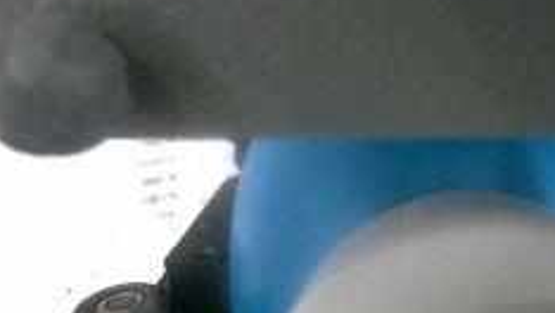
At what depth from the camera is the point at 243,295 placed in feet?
0.265

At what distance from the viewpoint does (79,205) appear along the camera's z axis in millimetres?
337

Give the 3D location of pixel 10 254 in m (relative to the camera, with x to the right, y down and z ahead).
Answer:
(-0.162, 0.061, 0.346)

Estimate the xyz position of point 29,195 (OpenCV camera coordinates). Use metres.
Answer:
(-0.148, 0.024, 0.342)

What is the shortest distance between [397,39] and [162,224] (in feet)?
1.000

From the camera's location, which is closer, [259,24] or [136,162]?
[259,24]

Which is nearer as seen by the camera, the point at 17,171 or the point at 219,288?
the point at 219,288

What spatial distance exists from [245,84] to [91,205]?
0.314 meters

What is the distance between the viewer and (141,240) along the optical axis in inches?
13.12

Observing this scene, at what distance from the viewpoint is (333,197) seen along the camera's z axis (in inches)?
2.93

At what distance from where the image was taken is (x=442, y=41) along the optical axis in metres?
0.040

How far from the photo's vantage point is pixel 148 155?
1.080 ft

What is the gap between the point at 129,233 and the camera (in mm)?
334

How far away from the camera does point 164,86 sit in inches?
1.78

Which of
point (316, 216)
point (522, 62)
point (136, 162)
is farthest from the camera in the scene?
point (136, 162)

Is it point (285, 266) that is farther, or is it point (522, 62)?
point (285, 266)

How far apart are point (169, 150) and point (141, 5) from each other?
290mm

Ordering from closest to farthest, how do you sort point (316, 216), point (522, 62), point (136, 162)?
1. point (522, 62)
2. point (316, 216)
3. point (136, 162)

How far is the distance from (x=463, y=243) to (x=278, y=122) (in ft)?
0.085

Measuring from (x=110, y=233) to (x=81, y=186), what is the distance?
3.3 cm

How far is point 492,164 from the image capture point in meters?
0.071

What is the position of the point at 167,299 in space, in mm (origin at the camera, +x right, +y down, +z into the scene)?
(-17, 23, 85)

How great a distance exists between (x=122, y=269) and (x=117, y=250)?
0.012m
